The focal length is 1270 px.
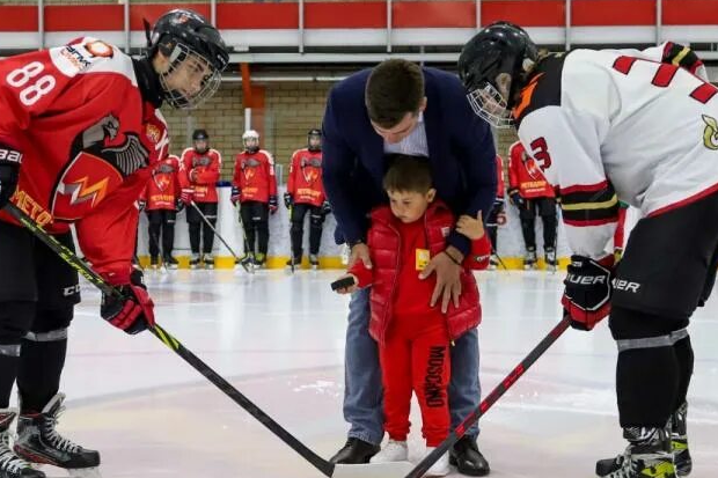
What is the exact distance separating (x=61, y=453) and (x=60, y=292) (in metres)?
0.40

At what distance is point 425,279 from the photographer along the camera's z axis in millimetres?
3303

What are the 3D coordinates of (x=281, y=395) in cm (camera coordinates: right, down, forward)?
(-27, 55, 444)

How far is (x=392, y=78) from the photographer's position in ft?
9.81

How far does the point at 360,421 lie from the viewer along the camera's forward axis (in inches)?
132

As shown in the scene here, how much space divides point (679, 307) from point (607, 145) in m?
0.38

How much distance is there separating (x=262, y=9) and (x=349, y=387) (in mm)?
11506

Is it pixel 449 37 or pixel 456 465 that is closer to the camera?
pixel 456 465

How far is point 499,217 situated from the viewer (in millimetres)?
3649

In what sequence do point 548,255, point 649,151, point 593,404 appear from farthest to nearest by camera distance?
point 548,255, point 593,404, point 649,151

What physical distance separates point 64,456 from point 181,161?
11.3 metres

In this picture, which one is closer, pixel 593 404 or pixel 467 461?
pixel 467 461

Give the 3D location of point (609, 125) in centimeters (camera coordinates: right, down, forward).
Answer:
(53, -24, 271)

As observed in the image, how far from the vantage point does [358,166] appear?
342cm

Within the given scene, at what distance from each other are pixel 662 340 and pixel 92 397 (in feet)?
7.40

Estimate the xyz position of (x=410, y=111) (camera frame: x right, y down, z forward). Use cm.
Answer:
(12, -30, 302)

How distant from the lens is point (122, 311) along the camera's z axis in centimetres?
300

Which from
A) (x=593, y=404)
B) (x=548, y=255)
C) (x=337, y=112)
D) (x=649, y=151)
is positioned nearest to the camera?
(x=649, y=151)

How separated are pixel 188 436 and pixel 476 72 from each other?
57.1 inches

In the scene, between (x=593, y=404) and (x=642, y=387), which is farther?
(x=593, y=404)

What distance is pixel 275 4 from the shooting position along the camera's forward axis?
569 inches

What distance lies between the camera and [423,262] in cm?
331

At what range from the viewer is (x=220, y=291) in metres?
9.94
